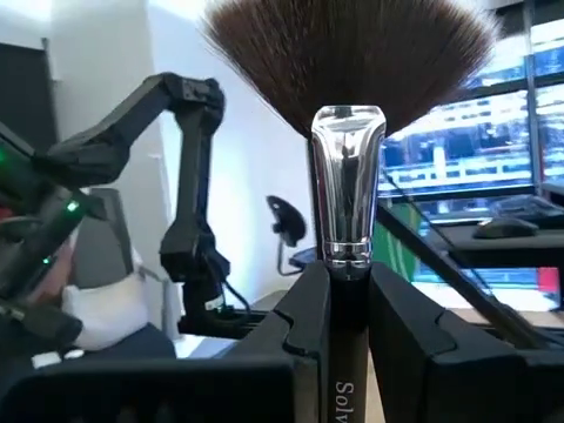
Q: Is point (141, 254) more in the foreground than point (417, 252)? Format: JSON
A: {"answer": false}
Q: the depth at the silver ferrule seen at (346, 176) in metres? Format: JSON
A: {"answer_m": 0.09}
Q: Determine the additional camera distance of point (526, 32) over point (163, 162). (in metres) Format: JSON
A: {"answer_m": 0.65}
Q: distance point (417, 252) and the silver ferrule seen at (346, 176)
(in metres) Format: JSON
A: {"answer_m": 0.38}
Q: Camera-to-point (322, 338) range in metres? Format: JSON
A: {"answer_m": 0.07}
Q: Check whether the distance from the camera to point (56, 105) exceeds 5 meters. Format: JSON
A: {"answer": false}
Q: Roughly how far is point (526, 32) from point (163, 162) in the actual scene in metres? Format: JSON
A: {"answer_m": 2.84}
Q: Does point (39, 80) sit beyond the 0.8 meters mark from the camera? Format: JSON
A: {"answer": true}
